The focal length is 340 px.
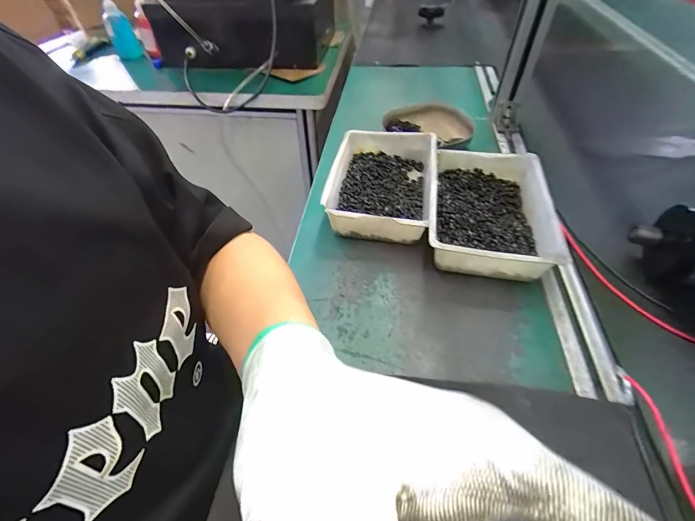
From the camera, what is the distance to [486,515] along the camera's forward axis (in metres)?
0.081

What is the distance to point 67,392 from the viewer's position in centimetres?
15.3

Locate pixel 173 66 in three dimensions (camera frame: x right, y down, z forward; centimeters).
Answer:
(-43.3, -48.3, 83.0)

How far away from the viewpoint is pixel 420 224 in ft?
1.284

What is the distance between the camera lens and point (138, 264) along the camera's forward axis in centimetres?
18.5

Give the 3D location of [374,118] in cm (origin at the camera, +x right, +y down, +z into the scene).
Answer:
(6.9, -36.4, 86.5)

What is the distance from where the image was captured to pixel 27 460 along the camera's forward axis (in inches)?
5.57

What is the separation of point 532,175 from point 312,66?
57.9cm

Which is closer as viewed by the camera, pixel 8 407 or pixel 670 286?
pixel 8 407

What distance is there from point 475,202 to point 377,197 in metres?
0.129

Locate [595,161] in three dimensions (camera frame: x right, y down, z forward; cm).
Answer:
(43.8, -17.5, 60.7)

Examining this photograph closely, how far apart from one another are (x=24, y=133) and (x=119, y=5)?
0.930 metres

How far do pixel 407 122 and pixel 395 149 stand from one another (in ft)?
0.449

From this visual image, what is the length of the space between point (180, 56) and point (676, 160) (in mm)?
1008

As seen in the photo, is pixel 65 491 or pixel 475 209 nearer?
pixel 65 491

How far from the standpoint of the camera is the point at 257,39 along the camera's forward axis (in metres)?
0.831

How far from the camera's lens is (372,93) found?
838mm

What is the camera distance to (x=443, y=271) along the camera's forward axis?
404mm

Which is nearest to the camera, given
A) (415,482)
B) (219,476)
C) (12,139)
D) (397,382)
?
(415,482)

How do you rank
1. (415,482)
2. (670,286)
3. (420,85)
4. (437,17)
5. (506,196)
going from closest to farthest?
(415,482)
(670,286)
(506,196)
(420,85)
(437,17)

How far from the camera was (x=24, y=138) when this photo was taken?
0.154m

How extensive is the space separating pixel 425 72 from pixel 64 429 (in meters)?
0.843

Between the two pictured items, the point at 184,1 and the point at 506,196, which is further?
the point at 184,1
